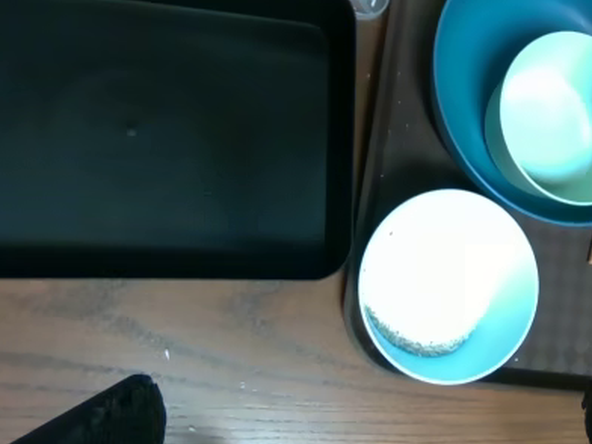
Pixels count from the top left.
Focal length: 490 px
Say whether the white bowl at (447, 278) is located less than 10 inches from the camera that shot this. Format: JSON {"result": false}
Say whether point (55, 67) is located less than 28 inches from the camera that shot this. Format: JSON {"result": true}
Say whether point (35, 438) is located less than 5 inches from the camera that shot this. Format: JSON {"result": true}
